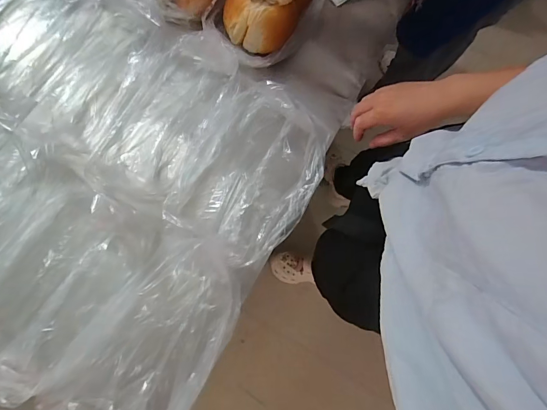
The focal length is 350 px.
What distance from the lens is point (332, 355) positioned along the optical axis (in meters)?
1.299

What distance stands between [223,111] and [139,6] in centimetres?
28.5

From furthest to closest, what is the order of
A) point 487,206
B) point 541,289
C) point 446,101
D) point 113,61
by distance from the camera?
point 113,61 → point 446,101 → point 487,206 → point 541,289

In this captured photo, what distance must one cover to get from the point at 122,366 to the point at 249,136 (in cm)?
45.6

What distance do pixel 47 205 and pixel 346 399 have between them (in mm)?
1146

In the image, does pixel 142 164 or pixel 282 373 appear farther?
pixel 282 373

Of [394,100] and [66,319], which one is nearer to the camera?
[394,100]

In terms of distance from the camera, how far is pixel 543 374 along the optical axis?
18.6 centimetres

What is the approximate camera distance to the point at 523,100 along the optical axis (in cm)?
26.3

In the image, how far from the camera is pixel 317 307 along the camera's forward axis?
1.334 meters

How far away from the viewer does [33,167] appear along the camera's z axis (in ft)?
1.851

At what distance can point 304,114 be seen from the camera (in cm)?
63.7

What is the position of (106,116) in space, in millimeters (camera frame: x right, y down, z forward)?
(-336, -179, 652)

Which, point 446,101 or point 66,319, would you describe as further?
point 66,319

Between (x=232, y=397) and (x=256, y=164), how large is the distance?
92.1cm

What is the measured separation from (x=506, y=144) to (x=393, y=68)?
1.060 metres

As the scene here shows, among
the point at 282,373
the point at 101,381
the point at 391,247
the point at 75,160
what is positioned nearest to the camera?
the point at 391,247

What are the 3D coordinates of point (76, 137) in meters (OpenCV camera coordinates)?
(-0.376, -0.129, 0.615)

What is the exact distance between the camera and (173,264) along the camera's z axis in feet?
1.677

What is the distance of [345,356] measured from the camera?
1299mm

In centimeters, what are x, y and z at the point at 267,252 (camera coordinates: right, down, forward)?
(-1.3, 7.8, 60.1)

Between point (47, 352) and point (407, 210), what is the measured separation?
0.571 meters

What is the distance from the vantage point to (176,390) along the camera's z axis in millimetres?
554
